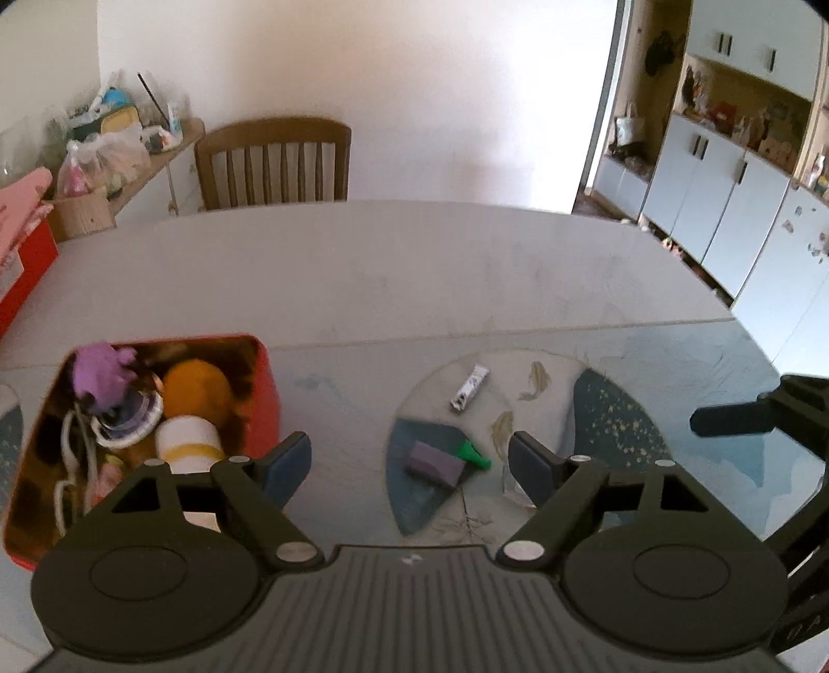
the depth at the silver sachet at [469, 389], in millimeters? about 311 mm
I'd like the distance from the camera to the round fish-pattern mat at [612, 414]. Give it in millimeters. about 308 mm
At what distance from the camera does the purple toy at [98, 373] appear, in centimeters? about 20 cm
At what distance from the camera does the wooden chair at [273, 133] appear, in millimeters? about 923 mm
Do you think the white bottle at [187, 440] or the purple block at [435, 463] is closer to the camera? the white bottle
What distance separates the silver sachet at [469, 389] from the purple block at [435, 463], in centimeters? about 8 cm
